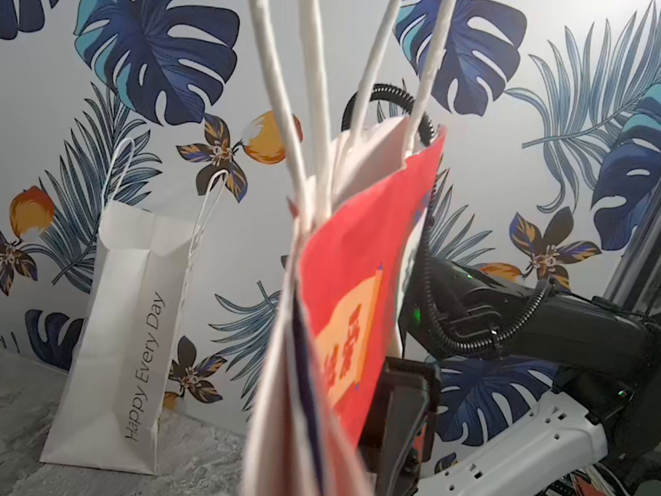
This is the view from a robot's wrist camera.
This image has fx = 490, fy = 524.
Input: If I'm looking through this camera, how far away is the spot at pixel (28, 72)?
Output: around 0.717m
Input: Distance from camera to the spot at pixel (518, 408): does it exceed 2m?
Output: nope
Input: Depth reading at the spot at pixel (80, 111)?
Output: around 0.725m
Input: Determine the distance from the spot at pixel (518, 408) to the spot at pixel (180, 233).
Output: around 0.595m
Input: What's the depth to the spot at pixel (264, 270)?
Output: around 0.763m
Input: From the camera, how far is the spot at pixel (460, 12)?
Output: around 0.684m
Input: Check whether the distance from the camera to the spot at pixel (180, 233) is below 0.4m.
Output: nope
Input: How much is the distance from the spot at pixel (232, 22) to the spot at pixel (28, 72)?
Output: around 0.322m
